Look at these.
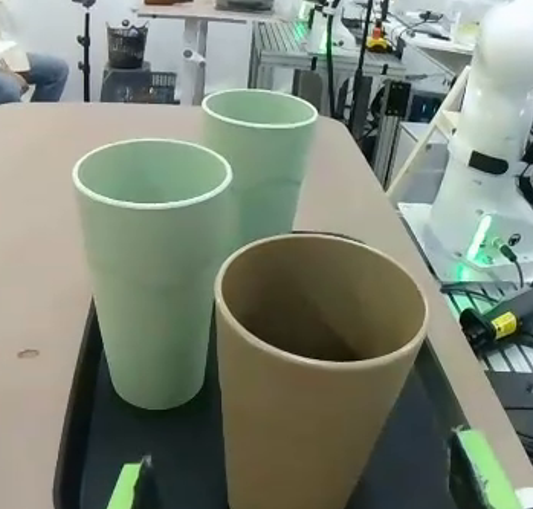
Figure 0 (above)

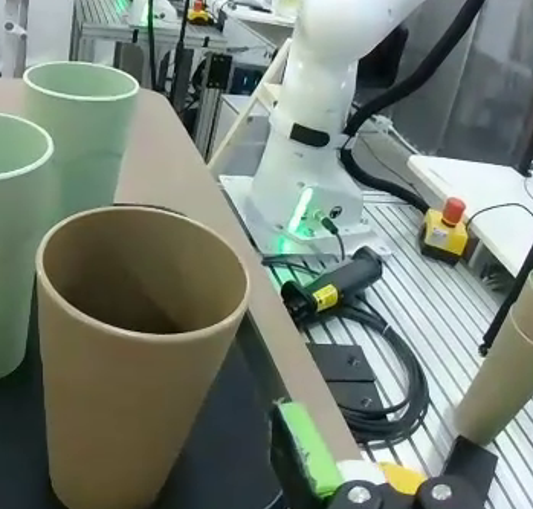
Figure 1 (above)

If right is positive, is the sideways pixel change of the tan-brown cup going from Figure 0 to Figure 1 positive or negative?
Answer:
negative
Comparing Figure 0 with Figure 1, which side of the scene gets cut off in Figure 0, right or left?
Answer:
right
